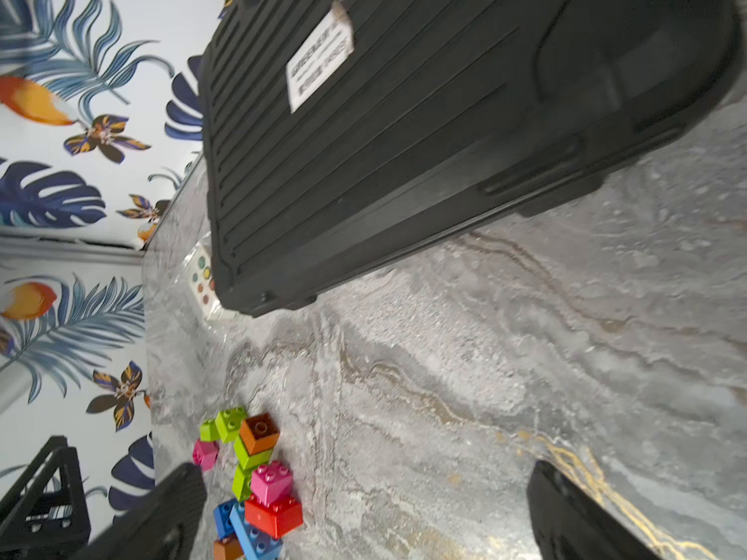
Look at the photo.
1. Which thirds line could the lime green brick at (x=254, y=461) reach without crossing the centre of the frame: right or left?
left
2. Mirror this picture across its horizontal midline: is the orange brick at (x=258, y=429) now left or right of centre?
left
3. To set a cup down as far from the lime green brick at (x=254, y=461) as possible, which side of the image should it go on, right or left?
right
